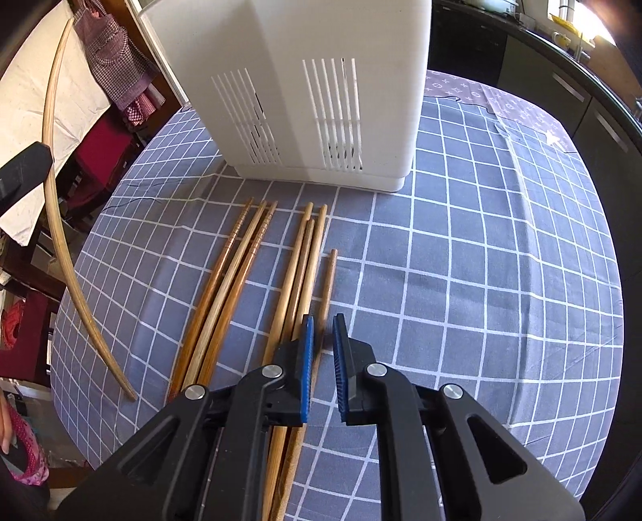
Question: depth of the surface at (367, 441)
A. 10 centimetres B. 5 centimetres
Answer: A

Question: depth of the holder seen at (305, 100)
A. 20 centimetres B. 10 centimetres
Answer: B

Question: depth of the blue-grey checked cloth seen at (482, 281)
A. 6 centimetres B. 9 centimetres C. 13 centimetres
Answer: C

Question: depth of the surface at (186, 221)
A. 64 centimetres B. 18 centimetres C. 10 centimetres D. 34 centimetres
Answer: B

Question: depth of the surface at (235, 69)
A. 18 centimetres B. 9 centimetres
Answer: B

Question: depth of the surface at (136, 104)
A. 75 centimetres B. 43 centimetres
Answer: A

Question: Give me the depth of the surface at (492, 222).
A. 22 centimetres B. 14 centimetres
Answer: B

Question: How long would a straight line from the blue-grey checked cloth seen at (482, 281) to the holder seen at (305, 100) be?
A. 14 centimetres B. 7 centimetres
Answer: A

